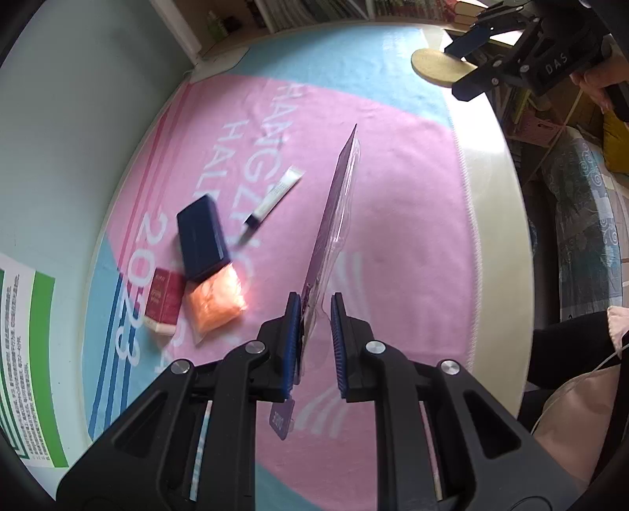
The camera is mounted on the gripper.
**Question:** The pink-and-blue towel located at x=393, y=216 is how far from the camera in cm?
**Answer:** The pink-and-blue towel located at x=393, y=216 sits about 20.9 centimeters away.

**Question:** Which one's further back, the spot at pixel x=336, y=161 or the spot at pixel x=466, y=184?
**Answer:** The spot at pixel x=336, y=161.

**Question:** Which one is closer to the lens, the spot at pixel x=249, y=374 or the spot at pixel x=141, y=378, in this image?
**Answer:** The spot at pixel x=249, y=374 is closer.

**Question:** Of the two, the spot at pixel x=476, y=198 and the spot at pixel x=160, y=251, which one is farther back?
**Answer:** Farther: the spot at pixel x=160, y=251

